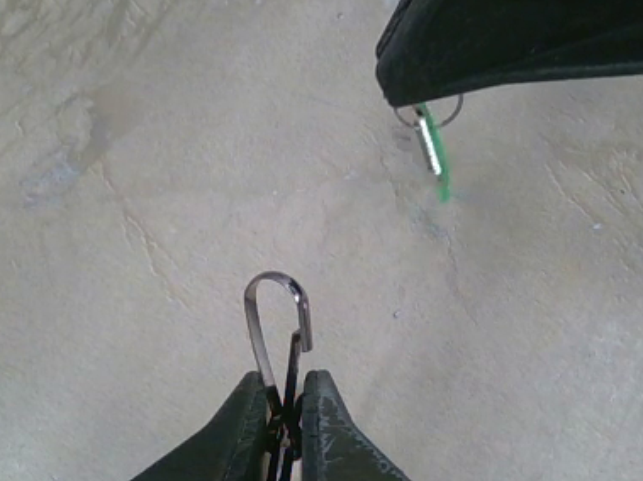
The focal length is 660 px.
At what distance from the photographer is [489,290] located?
0.758 feet

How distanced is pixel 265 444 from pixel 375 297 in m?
0.13

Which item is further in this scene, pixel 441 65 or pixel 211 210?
pixel 211 210

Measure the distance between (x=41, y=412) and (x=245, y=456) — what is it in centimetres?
15.1

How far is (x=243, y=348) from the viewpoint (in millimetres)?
224

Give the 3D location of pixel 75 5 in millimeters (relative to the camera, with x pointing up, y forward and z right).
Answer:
(89, 256, -94)

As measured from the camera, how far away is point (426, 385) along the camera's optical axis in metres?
0.22

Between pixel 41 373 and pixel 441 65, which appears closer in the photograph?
pixel 441 65

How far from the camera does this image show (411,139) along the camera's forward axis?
245 mm

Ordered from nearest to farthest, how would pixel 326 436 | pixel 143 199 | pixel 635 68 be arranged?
pixel 326 436, pixel 635 68, pixel 143 199

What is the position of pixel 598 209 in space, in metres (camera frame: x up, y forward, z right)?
(0.011, 0.240, 0.101)

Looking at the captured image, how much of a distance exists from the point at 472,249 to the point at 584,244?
0.134ft

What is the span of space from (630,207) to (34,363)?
217 millimetres

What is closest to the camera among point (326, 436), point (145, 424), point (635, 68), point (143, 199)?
point (326, 436)

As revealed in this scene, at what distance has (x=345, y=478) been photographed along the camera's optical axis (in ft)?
0.28

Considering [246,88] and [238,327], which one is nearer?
[238,327]

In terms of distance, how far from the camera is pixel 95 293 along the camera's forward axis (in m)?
0.23

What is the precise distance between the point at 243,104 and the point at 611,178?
13.8cm

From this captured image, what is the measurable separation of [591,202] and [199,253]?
0.468ft

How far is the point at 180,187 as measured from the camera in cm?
23.8

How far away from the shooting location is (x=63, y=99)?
0.25 m

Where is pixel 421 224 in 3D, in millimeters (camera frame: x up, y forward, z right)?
(6, 237, 36)

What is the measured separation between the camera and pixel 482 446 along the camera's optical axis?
0.22 metres
